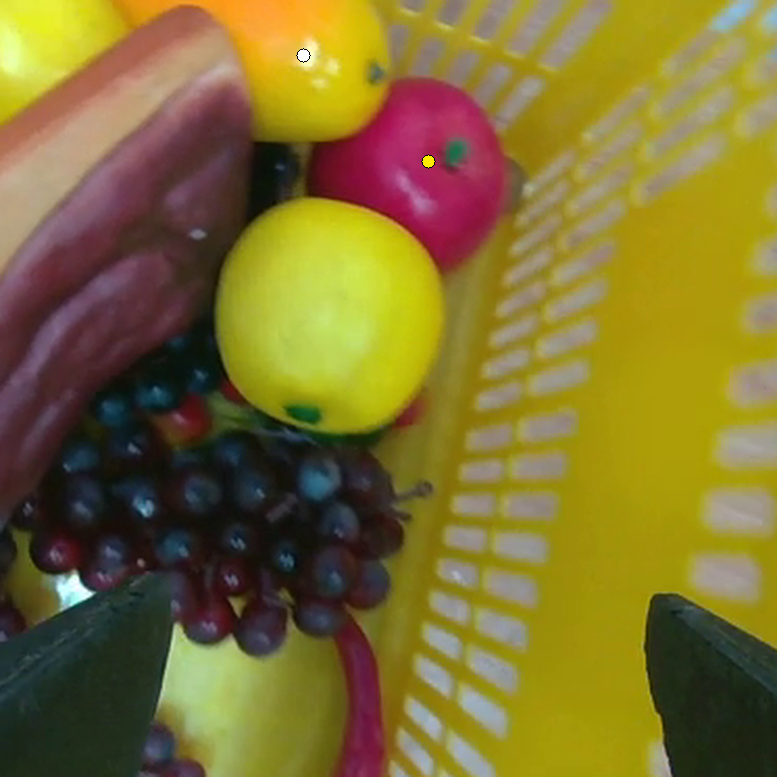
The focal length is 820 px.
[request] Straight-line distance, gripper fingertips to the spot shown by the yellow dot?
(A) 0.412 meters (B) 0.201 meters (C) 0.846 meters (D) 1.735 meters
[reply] (B) 0.201 meters
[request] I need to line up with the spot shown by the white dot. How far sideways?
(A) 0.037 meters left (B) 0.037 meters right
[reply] (A) 0.037 meters left
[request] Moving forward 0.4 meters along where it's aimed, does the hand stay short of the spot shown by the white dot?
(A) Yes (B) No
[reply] (B) No
